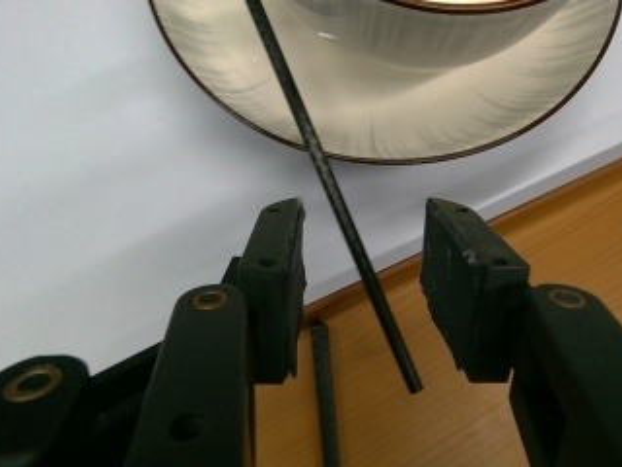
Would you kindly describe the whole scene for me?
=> A black two-fingered gripper reaches in from the bottom of the view, with a thin dark rod visible between its open jaws. The rod extends up over a cream dish with a dark rim, which holds a bowl or cup and sits on a white surface. A wooden surface is visible at the lower right, with another dark rod near the bottom of the view.
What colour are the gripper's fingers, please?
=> The gripper's fingers are black.
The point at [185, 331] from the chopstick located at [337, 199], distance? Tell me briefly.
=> Straight line: 7.6 centimeters.
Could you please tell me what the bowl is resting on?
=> A dark-rimmed plate or saucer.
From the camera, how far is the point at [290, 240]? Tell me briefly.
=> Somewhere near 9.0 centimeters.
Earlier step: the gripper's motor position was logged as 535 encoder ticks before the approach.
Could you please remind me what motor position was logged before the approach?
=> 535 encoder ticks.
